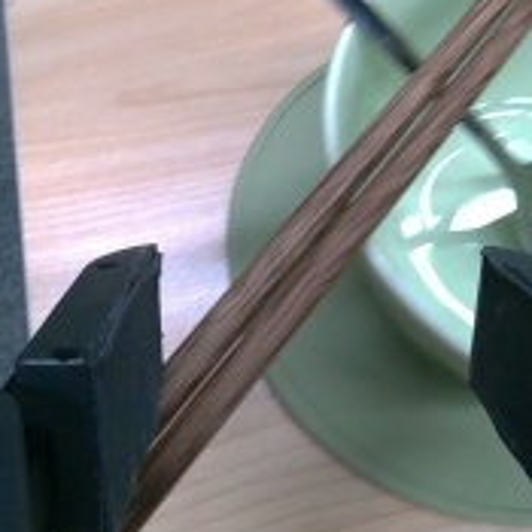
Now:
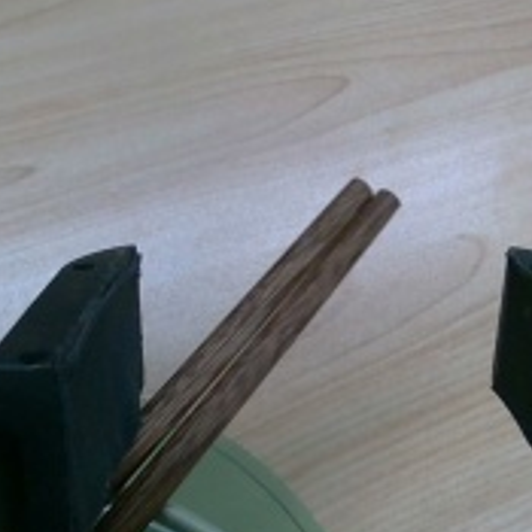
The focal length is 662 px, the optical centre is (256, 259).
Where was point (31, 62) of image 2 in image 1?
out of view
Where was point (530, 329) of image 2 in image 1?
on the gripper
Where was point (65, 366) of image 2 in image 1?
on the gripper
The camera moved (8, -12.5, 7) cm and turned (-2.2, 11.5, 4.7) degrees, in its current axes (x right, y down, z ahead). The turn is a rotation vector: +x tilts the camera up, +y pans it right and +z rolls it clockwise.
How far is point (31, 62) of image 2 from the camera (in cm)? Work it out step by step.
Match in image 1: out of view, so can't triangulate
Depth by eye ~ 19.8 cm
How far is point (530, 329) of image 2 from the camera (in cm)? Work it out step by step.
Match in image 1: it moves with the camera, so can't triangulate
Depth by eye ~ 9.1 cm
